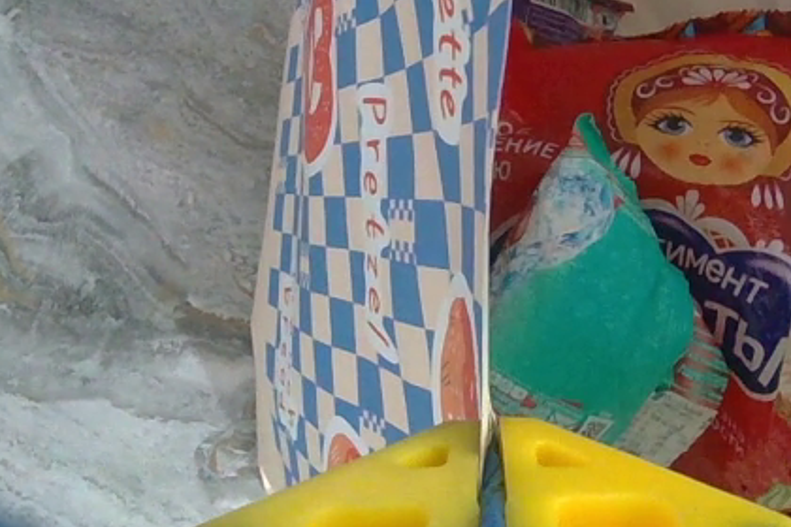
In image coordinates where y increases downward, which object has the bigger y value: the red packet located at column 712, row 143 or the teal-white packet located at column 609, row 294?
the teal-white packet
Scrolling through this picture from its upper end, which of the teal-white packet located at column 609, row 294 or the red packet located at column 712, row 143 do you come across first?
the red packet
